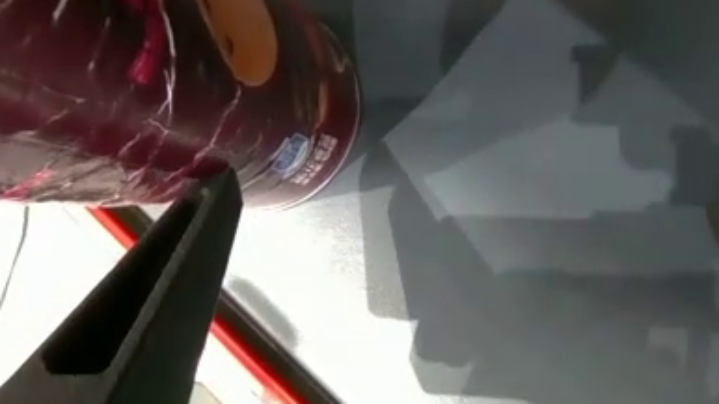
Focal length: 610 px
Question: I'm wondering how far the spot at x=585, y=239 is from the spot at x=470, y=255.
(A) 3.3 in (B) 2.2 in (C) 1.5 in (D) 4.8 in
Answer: (C) 1.5 in

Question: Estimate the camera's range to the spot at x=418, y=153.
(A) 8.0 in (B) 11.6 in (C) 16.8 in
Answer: (A) 8.0 in

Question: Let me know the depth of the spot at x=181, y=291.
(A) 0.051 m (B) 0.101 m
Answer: (B) 0.101 m

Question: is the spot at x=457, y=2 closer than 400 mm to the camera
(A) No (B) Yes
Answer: (B) Yes

